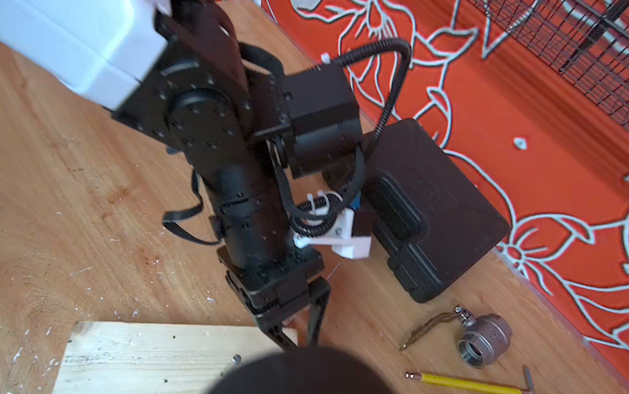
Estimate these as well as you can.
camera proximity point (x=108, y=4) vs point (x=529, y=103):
point (x=108, y=4)
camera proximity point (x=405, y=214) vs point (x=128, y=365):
point (x=128, y=365)
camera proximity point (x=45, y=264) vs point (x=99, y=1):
point (x=99, y=1)
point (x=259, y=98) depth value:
23.3 cm
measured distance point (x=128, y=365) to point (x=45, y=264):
13.7 cm
